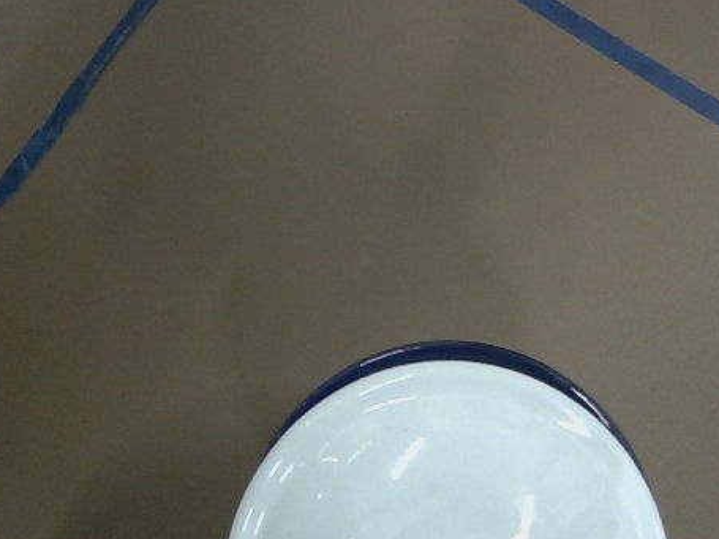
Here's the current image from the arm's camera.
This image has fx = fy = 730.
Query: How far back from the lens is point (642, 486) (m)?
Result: It's about 0.172 m away.
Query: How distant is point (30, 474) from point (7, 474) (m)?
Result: Best guess: 0.009 m.
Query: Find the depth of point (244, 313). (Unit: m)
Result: 0.299 m.
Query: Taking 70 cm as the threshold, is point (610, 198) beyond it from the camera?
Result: no
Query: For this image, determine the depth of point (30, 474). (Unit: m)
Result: 0.294 m.
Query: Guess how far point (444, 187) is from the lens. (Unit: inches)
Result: Roughly 11.9 in.
